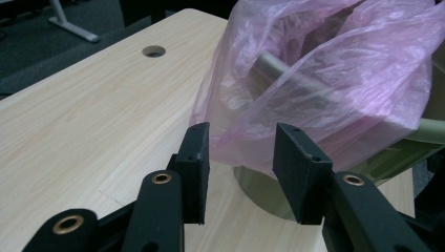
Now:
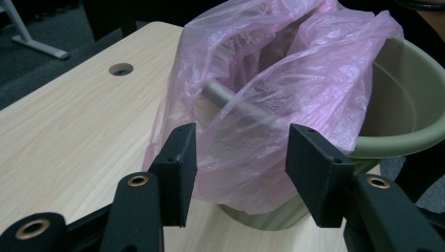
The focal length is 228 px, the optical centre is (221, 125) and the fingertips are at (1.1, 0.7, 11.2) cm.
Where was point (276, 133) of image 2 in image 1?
[333, 105]
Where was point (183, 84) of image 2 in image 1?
[238, 53]
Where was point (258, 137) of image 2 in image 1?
[313, 108]
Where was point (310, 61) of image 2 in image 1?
[371, 39]
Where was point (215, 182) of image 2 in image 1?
[263, 149]
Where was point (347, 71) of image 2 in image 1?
[412, 52]
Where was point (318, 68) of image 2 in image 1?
[380, 46]
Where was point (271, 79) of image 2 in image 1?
[332, 51]
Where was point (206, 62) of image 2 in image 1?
[264, 33]
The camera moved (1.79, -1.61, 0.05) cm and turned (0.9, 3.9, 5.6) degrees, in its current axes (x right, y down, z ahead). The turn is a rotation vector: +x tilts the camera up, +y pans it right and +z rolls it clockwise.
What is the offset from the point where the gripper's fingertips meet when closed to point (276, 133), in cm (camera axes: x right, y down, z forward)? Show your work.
Same point in image 1: (333, 105)
Lens distortion: small
Corrected for the turn = (333, 105) rotated by (-0.9, -3.9, -5.6) degrees = (312, 99)
Shift in x = 312 − 276 = 36 px
Pixels from centre = 312 − 221 = 91 px
Depth = (focal length × move right − pixels from centre × move ahead) ÷ shift = (228 × 1.79 − 91 × 0.05) ÷ 36 = (408.12 − 4.55) ÷ 36 = 403.57 ÷ 36 = 11.2 cm
Right of the camera = (x − centre x) × depth ÷ focal length = (276 − 221) × 11.2 ÷ 228 = 2.7 cm
Down from the camera = (y − centre y) × depth ÷ focal length = (133 − 125) × 11.2 ÷ 228 = 0.4 cm
Offset = (right, down, depth) − fingertips = (2.7, 0.4, 11.2) − (1.1, 0.7, 11.2) = (1.6, -0.3, 0.0) cm
Between the fingers? yes
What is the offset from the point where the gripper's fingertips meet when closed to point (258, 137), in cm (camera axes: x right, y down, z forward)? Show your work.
Same point in image 1: (313, 108)
Lens distortion: small
Corrected for the turn = (313, 108) rotated by (-0.9, -3.9, -5.6) degrees = (293, 104)
Shift in x = 293 − 258 = 35 px
Pixels from centre = 293 − 221 = 72 px
Depth = (focal length × move right − pixels from centre × move ahead) ÷ shift = (228 × 1.79 − 72 × 0.05) ÷ 35 = (408.12 − 3.6) ÷ 35 = 404.52 ÷ 35 = 11.6 cm
Right of the camera = (x − centre x) × depth ÷ focal length = (258 − 221) × 11.6 ÷ 228 = 1.9 cm
Down from the camera = (y − centre y) × depth ÷ focal length = (137 − 125) × 11.6 ÷ 228 = 0.6 cm
Offset = (right, down, depth) − fingertips = (1.9, 0.6, 11.6) − (1.1, 0.7, 11.2) = (0.8, -0.1, 0.4) cm
Between the fingers? yes
